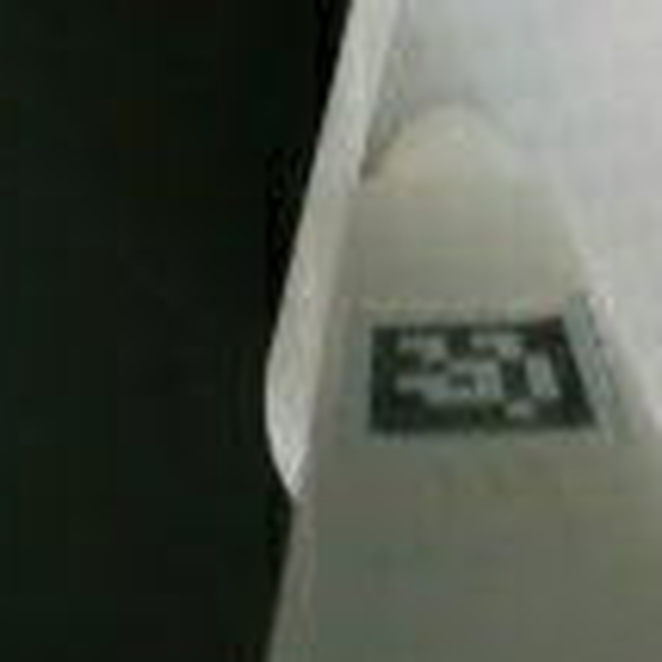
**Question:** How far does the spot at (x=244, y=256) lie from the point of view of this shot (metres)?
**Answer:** It's roughly 0.183 metres from the lens.

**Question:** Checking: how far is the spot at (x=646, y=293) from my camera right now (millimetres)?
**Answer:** I'd say 175 millimetres.

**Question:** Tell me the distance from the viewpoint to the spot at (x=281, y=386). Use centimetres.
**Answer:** 18.2 centimetres, roughly.

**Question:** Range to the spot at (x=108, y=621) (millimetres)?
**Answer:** Maybe 199 millimetres.

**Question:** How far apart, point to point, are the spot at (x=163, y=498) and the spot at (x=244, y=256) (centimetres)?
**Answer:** I get 3.2 centimetres.

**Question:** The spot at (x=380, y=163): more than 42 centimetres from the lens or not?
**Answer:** No.

